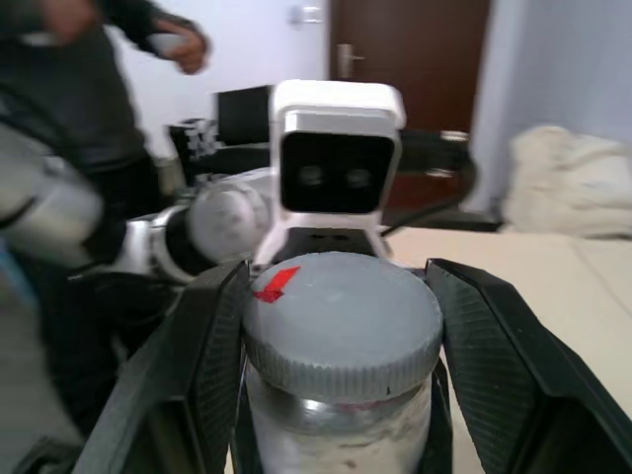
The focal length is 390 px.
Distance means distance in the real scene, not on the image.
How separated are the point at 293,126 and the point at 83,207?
8.22 inches

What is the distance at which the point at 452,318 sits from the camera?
0.085 metres

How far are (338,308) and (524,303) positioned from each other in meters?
0.037

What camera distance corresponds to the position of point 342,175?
0.498 feet

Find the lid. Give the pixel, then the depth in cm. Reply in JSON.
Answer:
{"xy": [341, 331], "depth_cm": 8.2}

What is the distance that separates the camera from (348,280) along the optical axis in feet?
0.319

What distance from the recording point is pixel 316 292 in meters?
0.093

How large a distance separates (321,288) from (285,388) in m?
0.025

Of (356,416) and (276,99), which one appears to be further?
(276,99)

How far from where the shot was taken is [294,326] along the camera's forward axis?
8.3 cm

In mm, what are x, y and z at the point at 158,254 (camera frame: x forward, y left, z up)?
(301, 117, -14)

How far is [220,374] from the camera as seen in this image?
2.73 inches

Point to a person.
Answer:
[90,90]

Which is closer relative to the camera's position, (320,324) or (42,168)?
(320,324)

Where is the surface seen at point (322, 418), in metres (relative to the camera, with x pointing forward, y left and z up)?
(0.078, -0.003, -0.036)

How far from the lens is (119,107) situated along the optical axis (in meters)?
0.947

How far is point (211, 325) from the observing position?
6.8 centimetres

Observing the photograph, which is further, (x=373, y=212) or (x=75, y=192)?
(x=75, y=192)

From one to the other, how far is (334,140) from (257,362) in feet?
0.287
